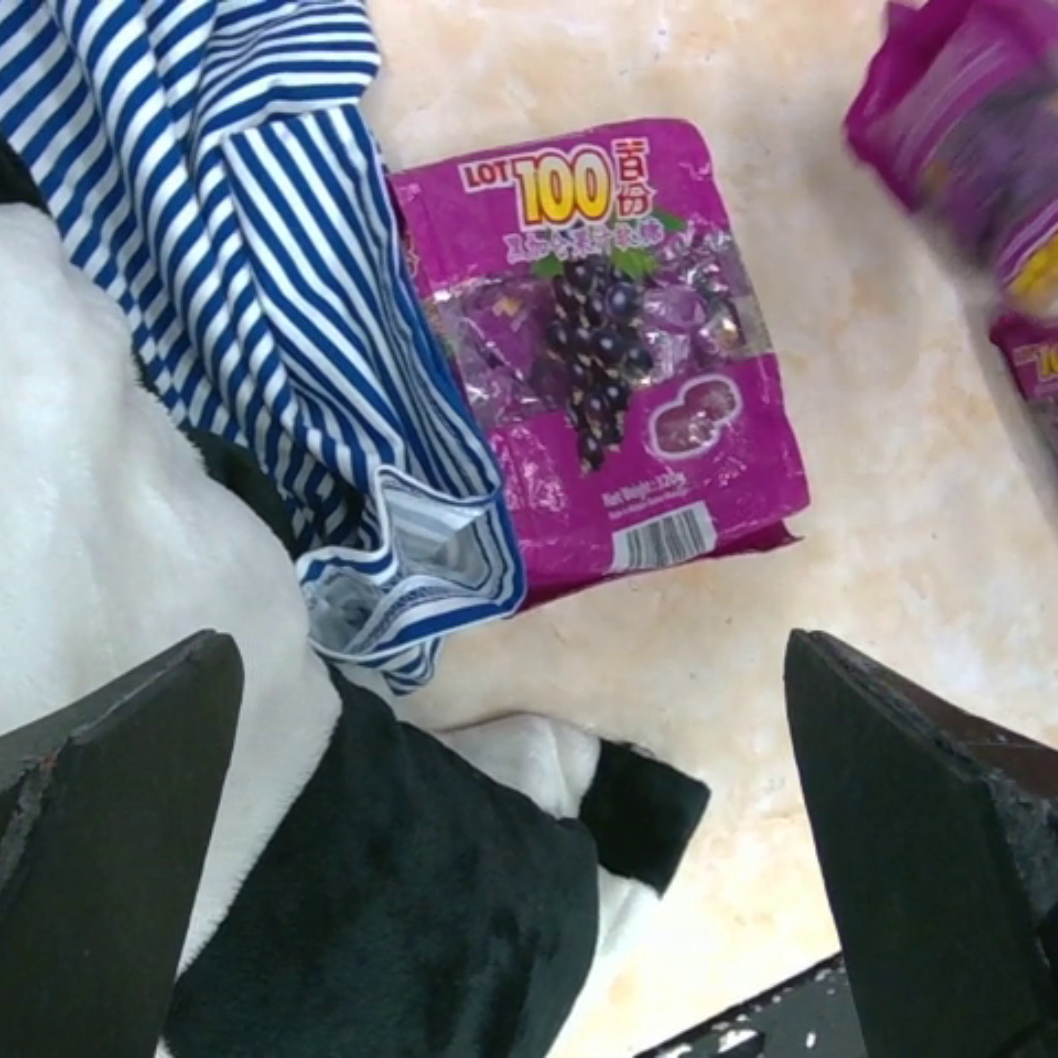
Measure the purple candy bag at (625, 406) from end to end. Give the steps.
Actual size ≈ 15.6 cm
Endpoints: (538, 142), (677, 562)
Size in the image = √((677 - 538)² + (562 - 142)²) = 442 px
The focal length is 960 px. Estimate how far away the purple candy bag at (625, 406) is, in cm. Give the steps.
Distance from the camera = focal length × actual size / size in the image = 960 × 15.6 / 442 = 33.9 cm
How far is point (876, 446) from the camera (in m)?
0.44
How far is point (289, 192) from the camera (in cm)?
32.1
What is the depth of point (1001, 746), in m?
0.10
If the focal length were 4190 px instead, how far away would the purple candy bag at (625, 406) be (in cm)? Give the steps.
Distance from the camera = focal length × actual size / size in the image = 4190 × 15.6 / 442 = 147.9 cm
